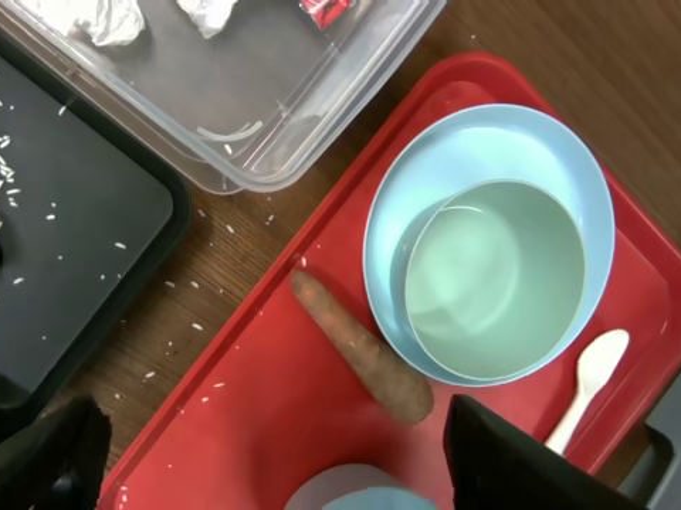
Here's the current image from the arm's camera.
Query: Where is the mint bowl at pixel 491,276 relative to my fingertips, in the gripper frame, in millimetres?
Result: right: 150, down: 82, forward: 211
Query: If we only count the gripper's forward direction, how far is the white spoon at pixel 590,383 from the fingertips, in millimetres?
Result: 194
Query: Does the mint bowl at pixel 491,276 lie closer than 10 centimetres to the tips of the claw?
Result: No
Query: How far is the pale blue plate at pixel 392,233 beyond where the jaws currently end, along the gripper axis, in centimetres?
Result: 20.8
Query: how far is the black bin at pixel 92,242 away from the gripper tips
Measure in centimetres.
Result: 20.9
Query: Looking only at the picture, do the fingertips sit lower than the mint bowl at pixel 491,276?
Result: Yes
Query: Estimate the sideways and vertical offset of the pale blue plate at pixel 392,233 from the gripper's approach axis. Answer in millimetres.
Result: right: 75, down: 47
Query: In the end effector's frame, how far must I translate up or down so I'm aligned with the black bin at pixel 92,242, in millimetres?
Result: down: 39
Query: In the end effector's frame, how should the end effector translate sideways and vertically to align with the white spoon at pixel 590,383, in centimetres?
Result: right: 23.4, down: 16.3
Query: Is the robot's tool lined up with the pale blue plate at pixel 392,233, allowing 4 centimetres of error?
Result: No
